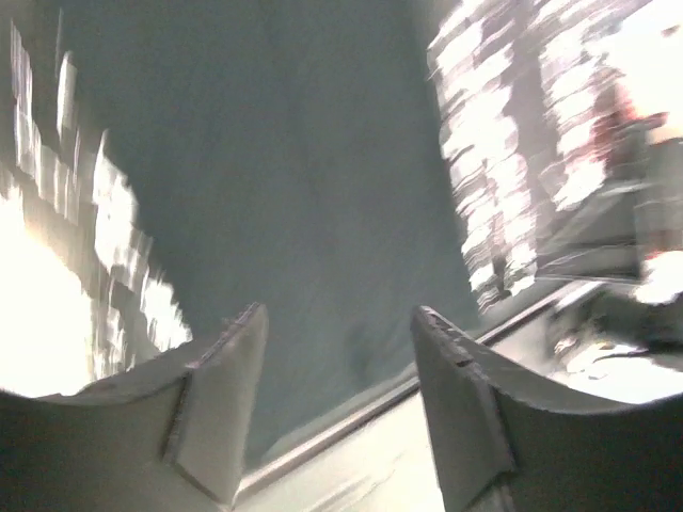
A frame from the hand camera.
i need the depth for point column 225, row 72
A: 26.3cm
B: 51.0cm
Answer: A
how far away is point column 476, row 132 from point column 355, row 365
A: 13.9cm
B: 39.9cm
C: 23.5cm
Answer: C
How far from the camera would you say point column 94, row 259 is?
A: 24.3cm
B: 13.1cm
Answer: A
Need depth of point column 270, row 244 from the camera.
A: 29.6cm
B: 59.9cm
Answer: A
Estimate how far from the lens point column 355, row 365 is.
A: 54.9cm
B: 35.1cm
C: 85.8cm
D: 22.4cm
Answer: B
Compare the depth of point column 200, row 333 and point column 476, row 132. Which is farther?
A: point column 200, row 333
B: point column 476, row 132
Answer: B
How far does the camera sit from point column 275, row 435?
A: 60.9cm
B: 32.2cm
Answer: B
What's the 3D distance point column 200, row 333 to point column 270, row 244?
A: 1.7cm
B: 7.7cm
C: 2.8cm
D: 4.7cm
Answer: B
